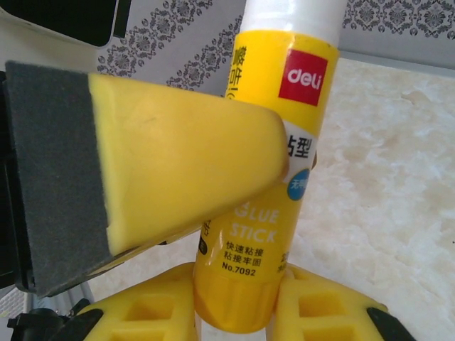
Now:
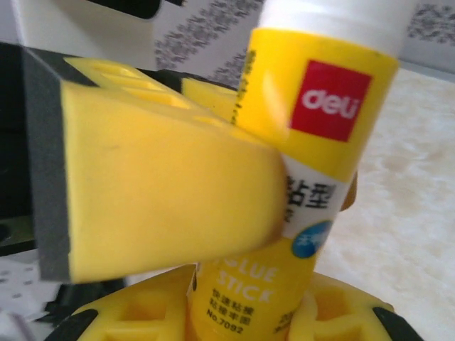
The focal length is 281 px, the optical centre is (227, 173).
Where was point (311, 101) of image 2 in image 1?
moved
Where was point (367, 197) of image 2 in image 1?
[332, 191]
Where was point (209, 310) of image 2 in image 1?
moved
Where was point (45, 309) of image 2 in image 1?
out of view
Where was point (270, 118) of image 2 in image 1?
moved
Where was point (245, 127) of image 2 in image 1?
moved
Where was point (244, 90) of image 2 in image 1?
moved
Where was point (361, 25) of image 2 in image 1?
moved
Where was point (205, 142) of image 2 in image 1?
moved
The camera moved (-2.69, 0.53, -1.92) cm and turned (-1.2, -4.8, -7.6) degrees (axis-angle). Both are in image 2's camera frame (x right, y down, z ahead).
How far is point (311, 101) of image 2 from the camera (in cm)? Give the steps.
Match in image 1: it moved, so can't triangulate
Depth by eye: about 4.0 cm
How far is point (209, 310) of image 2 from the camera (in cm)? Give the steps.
Match in image 1: it moved, so can't triangulate
Depth by eye: about 5.8 cm
